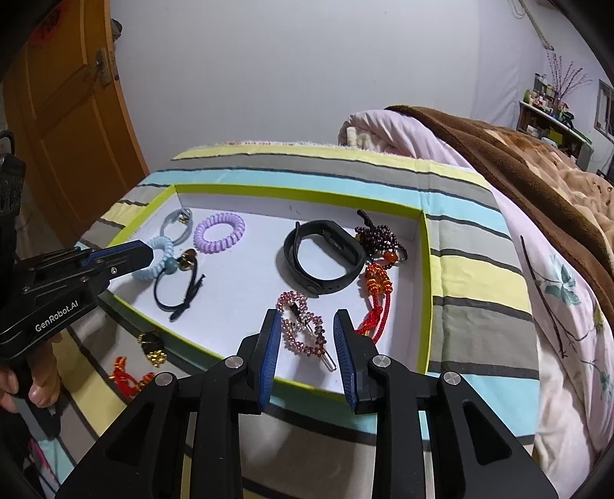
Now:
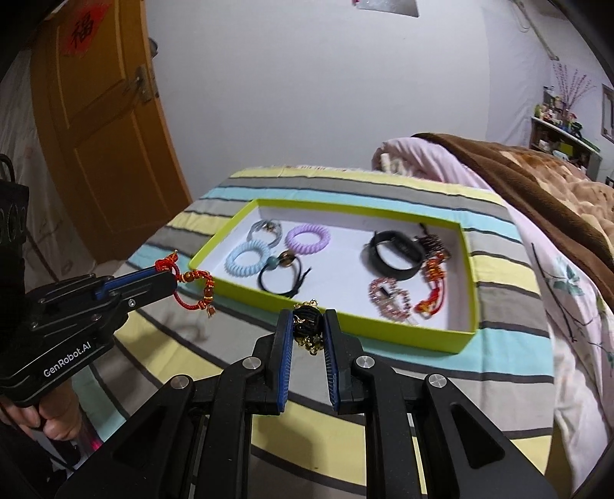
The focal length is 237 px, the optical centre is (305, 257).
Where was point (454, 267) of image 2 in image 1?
[411, 272]
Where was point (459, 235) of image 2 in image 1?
[421, 227]
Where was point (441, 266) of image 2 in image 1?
[390, 272]
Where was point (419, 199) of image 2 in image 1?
[376, 177]
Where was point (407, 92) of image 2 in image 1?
[386, 67]
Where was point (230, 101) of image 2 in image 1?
[195, 78]
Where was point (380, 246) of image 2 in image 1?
[303, 242]
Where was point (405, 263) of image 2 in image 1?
[336, 267]
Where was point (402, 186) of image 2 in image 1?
[358, 161]
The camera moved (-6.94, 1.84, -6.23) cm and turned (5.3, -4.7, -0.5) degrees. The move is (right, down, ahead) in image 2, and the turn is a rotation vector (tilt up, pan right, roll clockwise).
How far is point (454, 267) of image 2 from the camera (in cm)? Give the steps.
Match in image 1: (411, 272)
Lens distortion: too large to triangulate
Depth ≈ 22.4 cm
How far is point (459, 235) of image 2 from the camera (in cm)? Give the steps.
Match in image 1: (421, 227)
Lens distortion: too large to triangulate
Depth ≈ 22.9 cm
